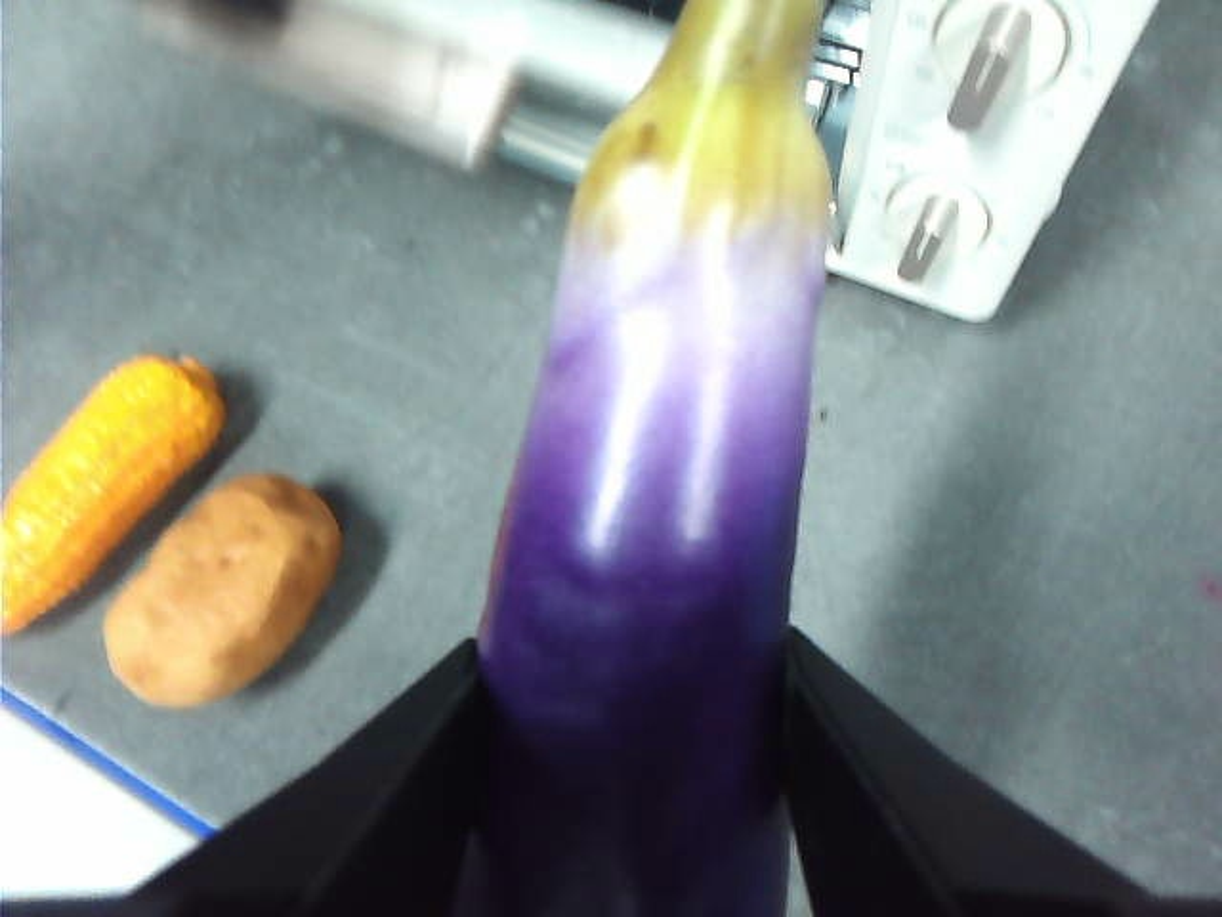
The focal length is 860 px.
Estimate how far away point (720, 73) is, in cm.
9.6
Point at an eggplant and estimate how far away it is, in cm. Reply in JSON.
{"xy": [638, 610], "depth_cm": 8.9}
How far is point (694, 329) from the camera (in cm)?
9.2
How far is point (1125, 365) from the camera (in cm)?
36.2
